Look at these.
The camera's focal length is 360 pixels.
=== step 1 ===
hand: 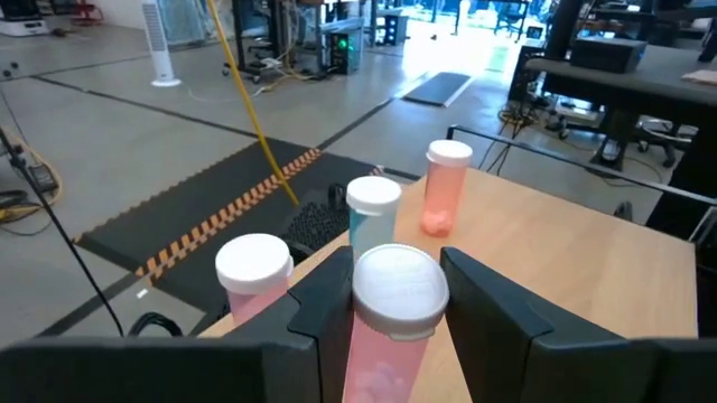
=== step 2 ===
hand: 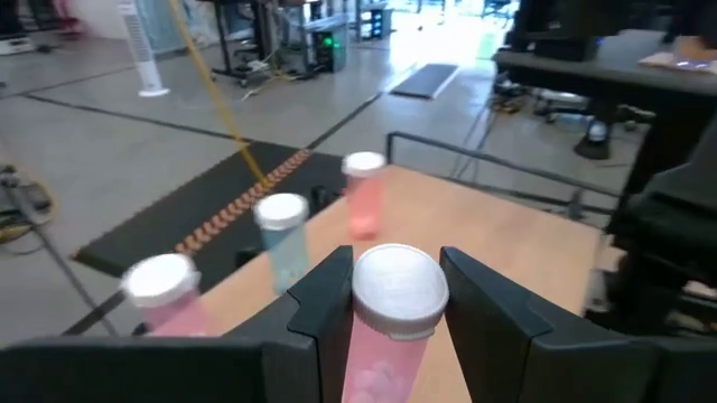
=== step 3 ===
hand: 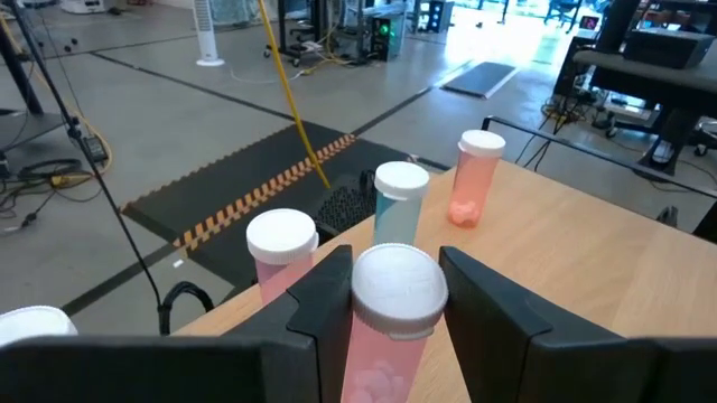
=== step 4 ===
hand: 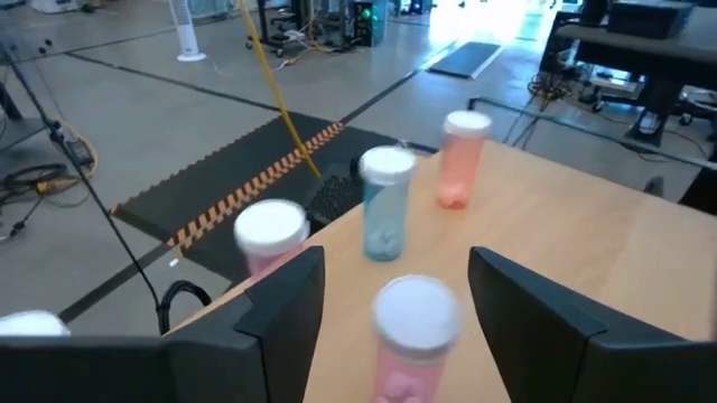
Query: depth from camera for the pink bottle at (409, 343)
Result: Maybe 4.0 inches.
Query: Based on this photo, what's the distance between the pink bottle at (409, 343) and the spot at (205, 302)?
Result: About 50.4 inches, straight-line.
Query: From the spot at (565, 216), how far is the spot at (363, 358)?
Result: About 6.8 inches.
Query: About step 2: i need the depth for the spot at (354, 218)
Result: Estimated at 10.6 inches.
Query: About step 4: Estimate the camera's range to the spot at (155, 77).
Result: I'd estimate 129.4 inches.
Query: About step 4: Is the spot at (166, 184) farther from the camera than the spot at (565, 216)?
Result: yes
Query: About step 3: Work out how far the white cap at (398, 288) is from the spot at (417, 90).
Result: Just about 142.7 inches.
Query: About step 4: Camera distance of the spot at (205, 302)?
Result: Estimated at 48.2 inches.
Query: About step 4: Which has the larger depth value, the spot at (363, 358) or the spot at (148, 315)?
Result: Probably the spot at (148, 315).
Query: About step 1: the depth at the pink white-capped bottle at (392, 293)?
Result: Looks like 3.5 inches.
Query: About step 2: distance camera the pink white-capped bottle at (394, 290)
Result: Approximately 3.6 inches.
